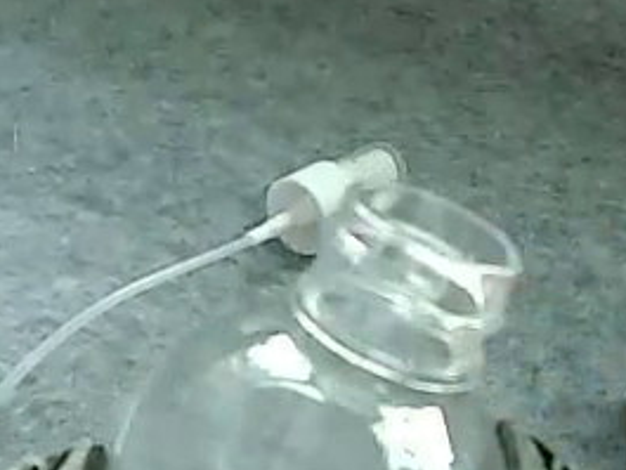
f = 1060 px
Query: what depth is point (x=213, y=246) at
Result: approx. 0.306 m
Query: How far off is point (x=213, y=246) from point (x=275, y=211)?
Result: approx. 0.020 m
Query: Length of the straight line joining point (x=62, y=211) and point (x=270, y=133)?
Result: approx. 0.076 m
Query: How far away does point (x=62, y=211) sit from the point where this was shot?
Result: approx. 0.308 m
